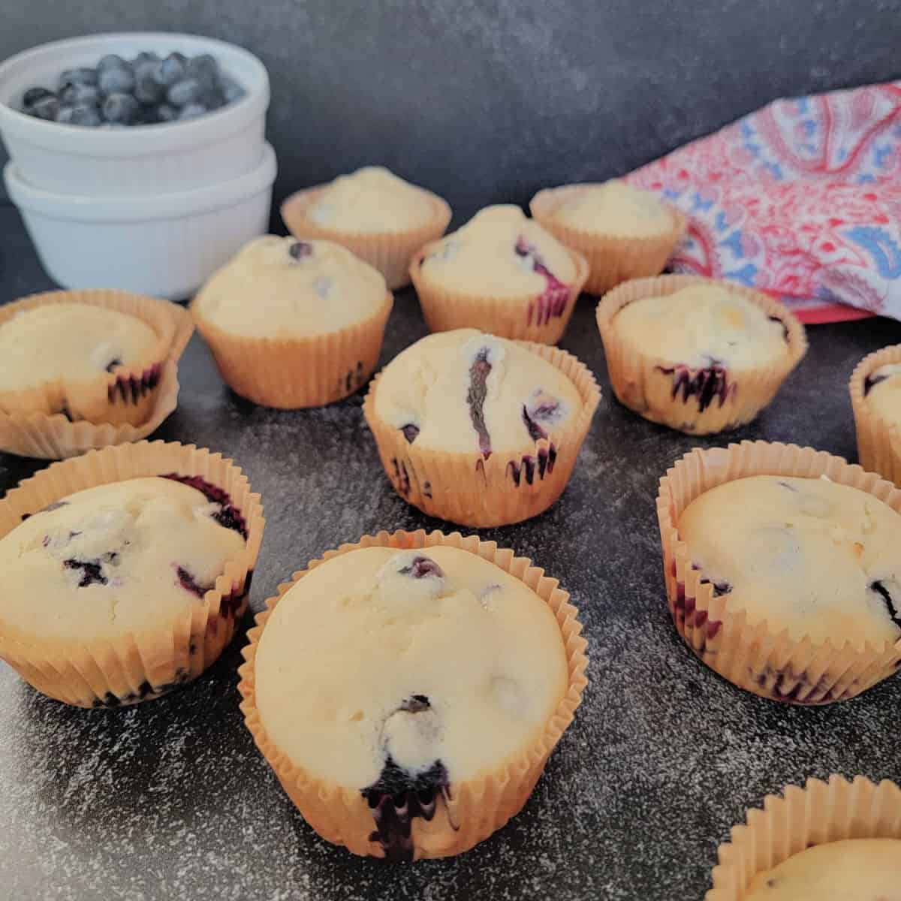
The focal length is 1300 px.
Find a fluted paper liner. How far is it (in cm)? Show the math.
Location: (465, 797)
Opposite edges: (316, 830), (565, 592)
Size in the image = √((565 − 316)² + (830 − 592)²) = 344 px
Physical size ≈ 6.9 cm
Depth = focal length × physical size ÷ size in the image = 1300 × 6.9 ÷ 344 = 26.1 cm
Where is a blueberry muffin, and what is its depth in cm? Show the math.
Location: (413, 692)
Opposite edges: (278, 773), (564, 600)
Size in the image = √((564 − 278)² + (773 − 600)²) = 334 px
Physical size ≈ 6.7 cm
Depth = focal length × physical size ÷ size in the image = 1300 × 6.7 ÷ 334 = 26.1 cm
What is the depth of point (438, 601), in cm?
26.8
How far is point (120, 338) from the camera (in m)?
0.372
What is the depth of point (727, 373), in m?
0.371
